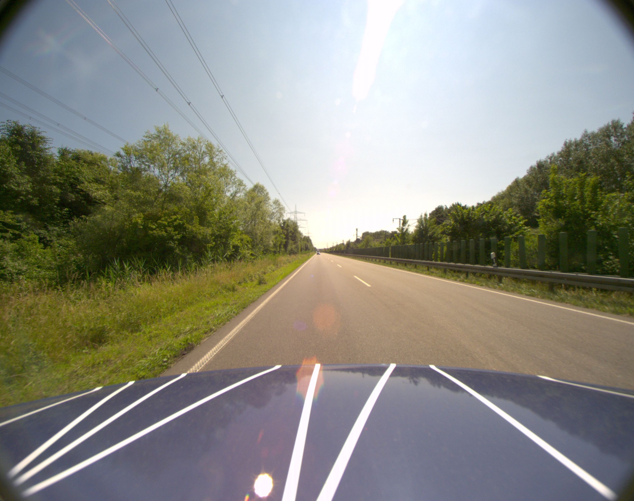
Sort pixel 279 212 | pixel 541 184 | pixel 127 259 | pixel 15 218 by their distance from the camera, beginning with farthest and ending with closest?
pixel 541 184 > pixel 279 212 > pixel 15 218 > pixel 127 259

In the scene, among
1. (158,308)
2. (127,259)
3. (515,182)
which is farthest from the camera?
(515,182)

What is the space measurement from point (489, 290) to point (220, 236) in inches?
567

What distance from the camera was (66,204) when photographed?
2448cm

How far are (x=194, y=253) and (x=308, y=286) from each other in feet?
26.4

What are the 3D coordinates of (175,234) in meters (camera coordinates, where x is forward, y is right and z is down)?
(11.73, -7.54, -0.98)

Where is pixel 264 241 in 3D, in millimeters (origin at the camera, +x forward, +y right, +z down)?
(31599, -7614, -1653)

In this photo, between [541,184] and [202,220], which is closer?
[202,220]

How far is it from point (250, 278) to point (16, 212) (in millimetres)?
22002

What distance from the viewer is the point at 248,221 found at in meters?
25.5

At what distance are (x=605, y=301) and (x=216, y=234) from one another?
17.3m

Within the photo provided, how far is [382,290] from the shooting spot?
904 cm

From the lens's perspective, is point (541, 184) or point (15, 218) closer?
point (15, 218)

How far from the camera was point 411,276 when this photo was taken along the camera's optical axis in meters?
13.4

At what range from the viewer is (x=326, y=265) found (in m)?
24.6

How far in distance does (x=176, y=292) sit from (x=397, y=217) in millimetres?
44906

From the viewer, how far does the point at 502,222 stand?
13882 millimetres

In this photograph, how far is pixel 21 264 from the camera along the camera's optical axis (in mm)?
14567

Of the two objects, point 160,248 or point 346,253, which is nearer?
point 160,248

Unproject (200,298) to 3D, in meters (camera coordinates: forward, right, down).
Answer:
(7.78, -4.13, 1.58)

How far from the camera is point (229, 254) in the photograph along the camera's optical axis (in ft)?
55.0

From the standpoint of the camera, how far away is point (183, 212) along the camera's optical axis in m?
13.3

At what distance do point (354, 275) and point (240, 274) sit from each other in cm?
695
